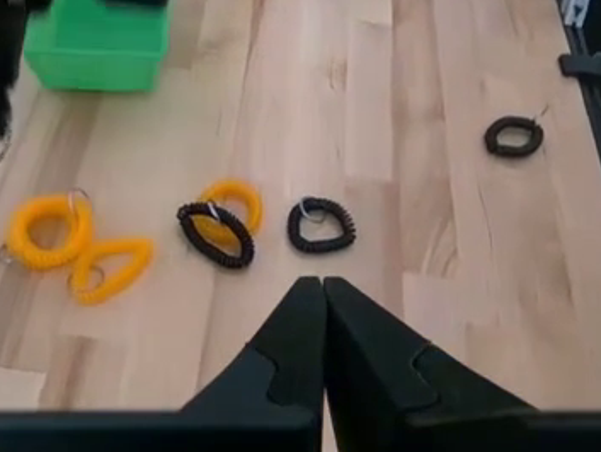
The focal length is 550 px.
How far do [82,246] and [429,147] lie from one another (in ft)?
0.980

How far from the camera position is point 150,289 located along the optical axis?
0.375 m

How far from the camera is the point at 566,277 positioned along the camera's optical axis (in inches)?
17.69

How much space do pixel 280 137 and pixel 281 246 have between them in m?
0.102

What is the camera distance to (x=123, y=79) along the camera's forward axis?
43.9 centimetres

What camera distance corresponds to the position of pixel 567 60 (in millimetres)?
572

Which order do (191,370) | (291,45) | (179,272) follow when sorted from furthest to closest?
(291,45) → (179,272) → (191,370)

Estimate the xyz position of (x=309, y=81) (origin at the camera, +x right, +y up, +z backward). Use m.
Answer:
(0.007, 0.131, -0.497)

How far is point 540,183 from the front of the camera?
0.493 meters

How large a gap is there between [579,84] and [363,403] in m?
0.591

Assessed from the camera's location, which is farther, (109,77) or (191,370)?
(109,77)

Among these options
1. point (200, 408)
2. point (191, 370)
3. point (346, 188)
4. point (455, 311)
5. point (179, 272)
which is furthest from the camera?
point (346, 188)

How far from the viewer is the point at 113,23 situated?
1.566ft

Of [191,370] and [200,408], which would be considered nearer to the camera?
[200,408]

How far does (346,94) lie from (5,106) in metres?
0.290

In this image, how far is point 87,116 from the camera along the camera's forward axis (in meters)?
0.433

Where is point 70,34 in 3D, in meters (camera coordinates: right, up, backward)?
(-0.199, 0.165, -0.462)

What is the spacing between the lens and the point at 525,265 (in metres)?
0.447

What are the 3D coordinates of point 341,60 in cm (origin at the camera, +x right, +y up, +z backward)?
(3.8, 15.6, -51.9)

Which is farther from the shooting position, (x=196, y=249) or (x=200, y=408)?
(x=196, y=249)

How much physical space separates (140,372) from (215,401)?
31.0 cm

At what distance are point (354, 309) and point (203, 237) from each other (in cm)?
31.4

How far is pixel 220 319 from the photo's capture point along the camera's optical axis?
376 millimetres
